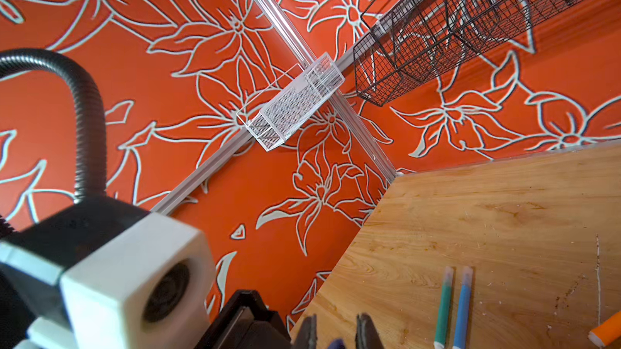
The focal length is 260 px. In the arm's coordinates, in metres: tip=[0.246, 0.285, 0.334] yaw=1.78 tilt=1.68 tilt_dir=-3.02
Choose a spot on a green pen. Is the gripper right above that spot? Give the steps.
Green pen: pixel (442, 309)
Where the gripper would land: (334, 328)
Gap right in the image: about -0.019 m (measured in the arm's xy plane; from this camera angle, the point appears right of the landing spot)
Gap up in the image: about 0.264 m
Image right, in the arm's axes = (cos(yaw), sin(yaw)) = (cos(1.78), sin(1.78)) = (-0.208, 0.978)
Image up, in the arm's axes = (-sin(yaw), cos(yaw)) = (-0.978, -0.208)
Move = gap right * image right + gap up * image up = -0.019 * (-0.208, 0.978) + 0.264 * (-0.978, -0.208) = (-0.254, -0.073) m
Target = tip + move = (0.246, 0.285) + (-0.254, -0.073) = (-0.008, 0.212) m
Distance to move = sqrt((-0.254)^2 + (-0.073)^2) = 0.264 m
Lined up (within 0.02 m)? 0.264 >= 0.02, so no
